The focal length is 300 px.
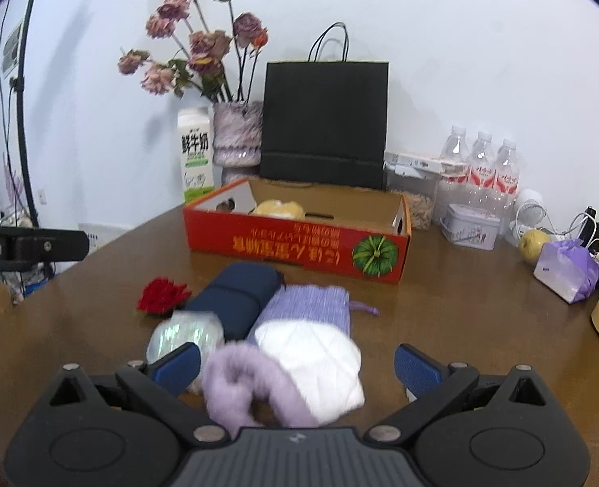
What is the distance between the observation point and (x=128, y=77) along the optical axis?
0.76 meters

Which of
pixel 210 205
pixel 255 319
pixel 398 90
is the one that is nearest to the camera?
pixel 255 319

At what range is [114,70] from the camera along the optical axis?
2.498 ft

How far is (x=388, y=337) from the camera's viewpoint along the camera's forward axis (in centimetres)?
29.1

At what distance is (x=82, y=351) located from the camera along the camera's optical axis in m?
0.24

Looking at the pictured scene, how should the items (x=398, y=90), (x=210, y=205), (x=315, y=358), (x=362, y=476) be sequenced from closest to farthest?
(x=362, y=476), (x=315, y=358), (x=210, y=205), (x=398, y=90)

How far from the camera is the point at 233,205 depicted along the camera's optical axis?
0.57m

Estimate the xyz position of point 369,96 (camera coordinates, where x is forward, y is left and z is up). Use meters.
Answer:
(0.504, -0.130, 0.278)

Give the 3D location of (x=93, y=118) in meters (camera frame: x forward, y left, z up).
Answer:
(0.862, 0.767, 0.495)

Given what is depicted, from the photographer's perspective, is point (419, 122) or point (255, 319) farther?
point (419, 122)

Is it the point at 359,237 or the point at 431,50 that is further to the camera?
the point at 431,50

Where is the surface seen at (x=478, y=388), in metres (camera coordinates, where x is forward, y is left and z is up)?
(0.072, -0.055, -0.043)

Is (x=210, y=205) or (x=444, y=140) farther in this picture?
(x=444, y=140)

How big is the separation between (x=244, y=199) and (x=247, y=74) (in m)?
0.34

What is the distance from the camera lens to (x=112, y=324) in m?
0.29

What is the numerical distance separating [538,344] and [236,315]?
1.177ft

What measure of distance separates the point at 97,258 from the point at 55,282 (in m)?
0.09

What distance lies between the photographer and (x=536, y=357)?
24.3cm

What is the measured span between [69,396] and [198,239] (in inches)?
15.94

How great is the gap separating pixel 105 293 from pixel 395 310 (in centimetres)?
38.0

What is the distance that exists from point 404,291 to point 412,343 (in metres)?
0.10

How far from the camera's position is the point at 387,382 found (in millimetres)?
233

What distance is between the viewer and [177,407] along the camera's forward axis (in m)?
0.06
